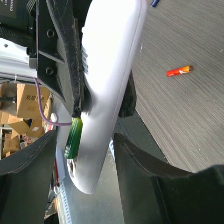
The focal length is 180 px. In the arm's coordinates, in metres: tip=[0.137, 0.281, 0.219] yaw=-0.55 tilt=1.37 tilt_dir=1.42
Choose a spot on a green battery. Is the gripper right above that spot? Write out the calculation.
Green battery: pixel (73, 137)
Going straight down, the gripper lands at: (220, 144)
Gap right in the picture ≈ 0.009 m, after correcting for the viewing angle (in raw pixels, the point is left of the landing spot)
Gap up in the picture ≈ -0.005 m, after correcting for the viewing angle (in raw pixels, the point is above the landing spot)
Picture right, in the arm's axes = (cos(yaw), sin(yaw)) = (cos(-0.55), sin(-0.55)) = (0.853, -0.523)
Picture up, in the arm's axes = (-sin(yaw), cos(yaw)) = (0.523, 0.853)
Move = gap right × picture right + gap up × picture up = 0.009 × (0.853, -0.523) + (-0.005) × (0.523, 0.853) = (0.005, -0.009) m
Target = tip + move = (0.137, 0.281) + (0.005, -0.009) = (0.142, 0.272) m
Distance to move = √(0.005² + (-0.009)²) = 0.010 m
Lined up (within 0.02 m)? 0.010 < 0.02, so yes
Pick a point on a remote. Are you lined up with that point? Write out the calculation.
Remote: pixel (110, 70)
Going straight down, the gripper lands at: (220, 144)
Gap right in the picture ≈ 0.065 m, after correcting for the viewing angle (in raw pixels, the point is left of the landing spot)
Gap up in the picture ≈ 0.022 m
Picture right, in the arm's axes = (cos(yaw), sin(yaw)) = (cos(-0.55), sin(-0.55)) = (0.853, -0.523)
Picture up, in the arm's axes = (-sin(yaw), cos(yaw)) = (0.523, 0.853)
Move = gap right × picture right + gap up × picture up = 0.065 × (0.853, -0.523) + 0.022 × (0.523, 0.853) = (0.067, -0.015) m
Target = tip + move = (0.137, 0.281) + (0.067, -0.015) = (0.204, 0.266) m
Distance to move = √(0.067² + (-0.015)²) = 0.069 m
Lined up (within 0.02 m)? 0.069 ≥ 0.02, so no
